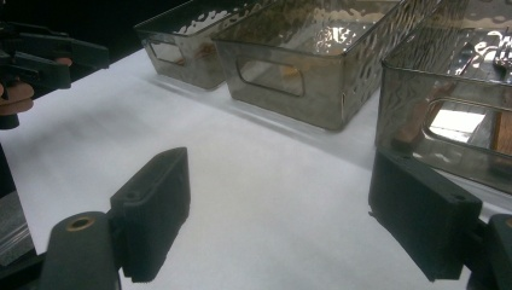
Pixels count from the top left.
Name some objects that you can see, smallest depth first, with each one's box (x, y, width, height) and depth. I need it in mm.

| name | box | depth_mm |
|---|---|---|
| clear gray plastic bin | [377, 0, 135, 193] | 159 |
| clear gray plastic bin | [213, 0, 223, 130] | 208 |
| clear gray plastic bin | [134, 0, 136, 89] | 327 |

